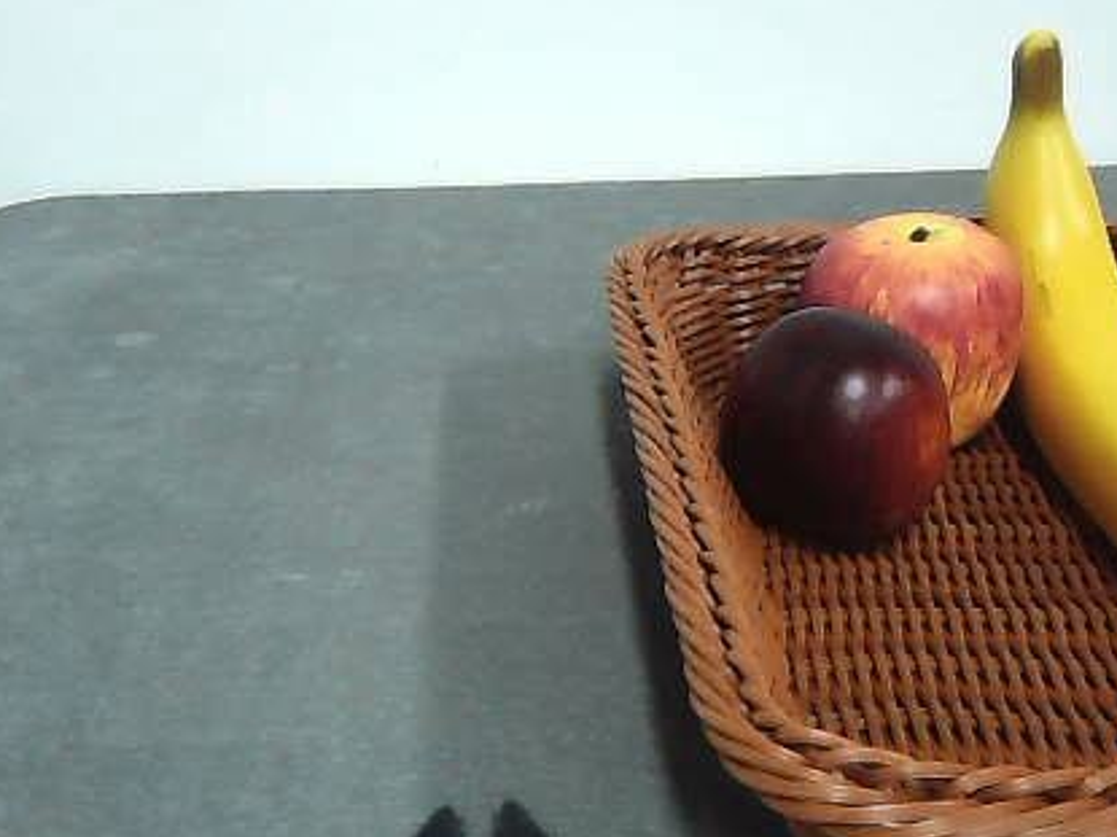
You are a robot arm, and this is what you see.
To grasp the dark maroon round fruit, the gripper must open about 6.2cm.
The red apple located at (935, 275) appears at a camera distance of 36.1cm.
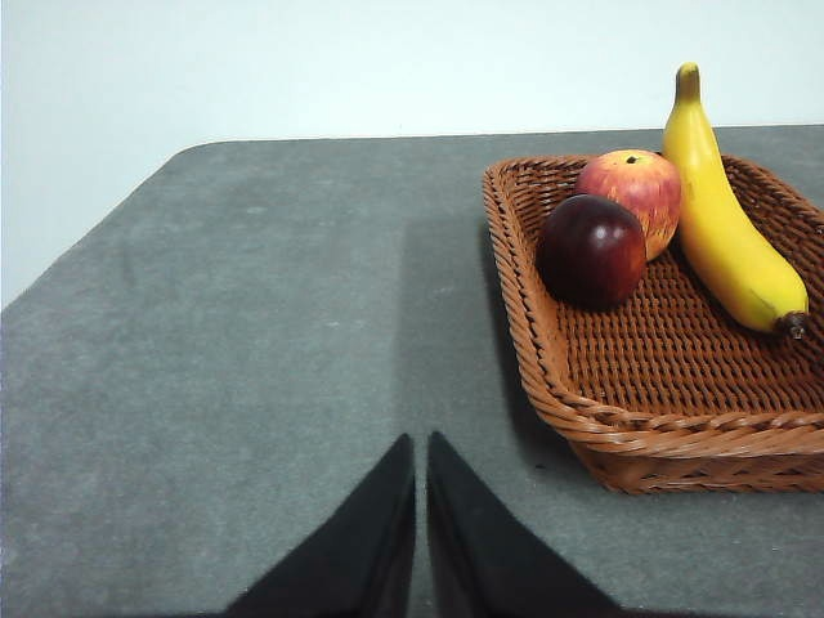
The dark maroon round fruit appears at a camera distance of 32.6cm.
